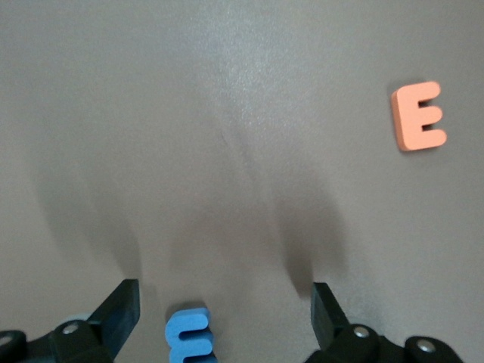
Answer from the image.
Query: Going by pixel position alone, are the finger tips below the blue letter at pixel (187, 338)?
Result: no
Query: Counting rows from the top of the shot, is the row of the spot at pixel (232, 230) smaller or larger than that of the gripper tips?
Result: smaller
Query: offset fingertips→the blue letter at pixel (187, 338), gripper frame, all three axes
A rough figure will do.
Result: 2 centimetres to the left, 2 centimetres down, 1 centimetre back
